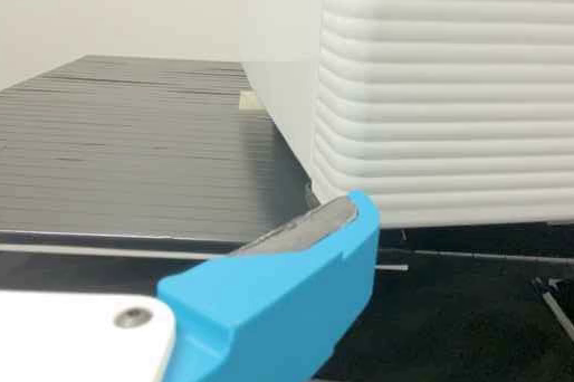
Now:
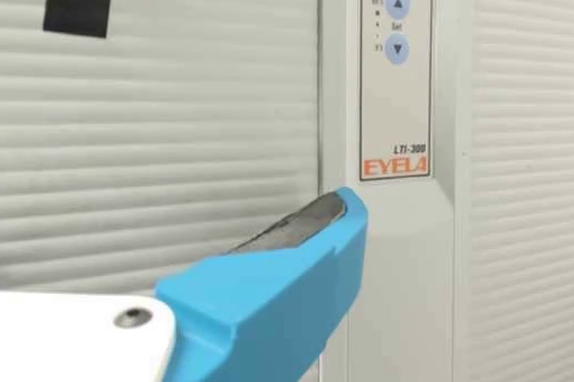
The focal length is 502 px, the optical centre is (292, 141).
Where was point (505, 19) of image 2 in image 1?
out of view
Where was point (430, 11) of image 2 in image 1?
out of view
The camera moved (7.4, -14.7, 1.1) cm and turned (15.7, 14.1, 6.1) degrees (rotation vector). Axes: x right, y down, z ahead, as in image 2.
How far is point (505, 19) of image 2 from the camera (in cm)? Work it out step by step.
Same point in image 1: out of view, so can't triangulate
Depth ~ 17.5 cm
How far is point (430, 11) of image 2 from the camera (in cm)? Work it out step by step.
Same point in image 1: out of view, so can't triangulate
Depth ~ 16.4 cm
